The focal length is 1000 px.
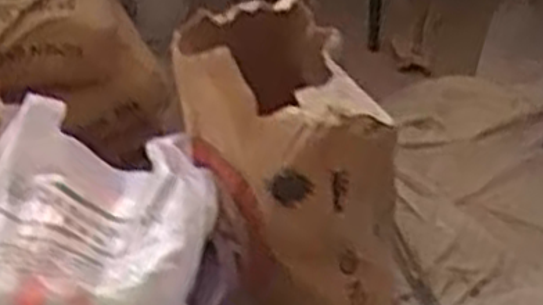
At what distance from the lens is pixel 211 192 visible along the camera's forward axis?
1202 millimetres

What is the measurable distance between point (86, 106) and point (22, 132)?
16.72 inches

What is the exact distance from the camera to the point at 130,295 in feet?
3.523

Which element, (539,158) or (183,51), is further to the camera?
(539,158)

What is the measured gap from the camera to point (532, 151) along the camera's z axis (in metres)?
1.944

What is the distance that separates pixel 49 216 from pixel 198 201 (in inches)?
6.70

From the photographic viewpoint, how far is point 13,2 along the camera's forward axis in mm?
1563

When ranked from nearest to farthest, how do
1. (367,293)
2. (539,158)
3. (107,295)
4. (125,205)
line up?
(107,295) → (125,205) → (367,293) → (539,158)

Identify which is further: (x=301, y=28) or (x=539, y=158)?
(x=539, y=158)

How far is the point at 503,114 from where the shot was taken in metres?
1.912

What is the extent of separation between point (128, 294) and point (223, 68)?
306mm

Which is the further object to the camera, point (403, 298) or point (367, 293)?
point (403, 298)

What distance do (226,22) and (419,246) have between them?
670mm

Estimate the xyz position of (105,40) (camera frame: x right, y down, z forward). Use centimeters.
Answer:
(-27.2, -18.3, 165.7)

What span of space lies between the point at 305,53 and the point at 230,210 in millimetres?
226

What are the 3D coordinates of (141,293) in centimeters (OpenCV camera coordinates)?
(-13.9, 15.2, 107.6)

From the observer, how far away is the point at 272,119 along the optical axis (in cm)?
118.5

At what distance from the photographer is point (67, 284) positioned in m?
1.069

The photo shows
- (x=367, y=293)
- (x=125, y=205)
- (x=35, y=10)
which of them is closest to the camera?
(x=125, y=205)

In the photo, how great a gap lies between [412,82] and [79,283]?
99.8 cm

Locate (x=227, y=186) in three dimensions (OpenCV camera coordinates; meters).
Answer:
(-0.056, 0.043, 1.276)

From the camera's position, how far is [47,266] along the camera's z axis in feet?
3.556

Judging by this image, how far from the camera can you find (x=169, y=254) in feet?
3.629
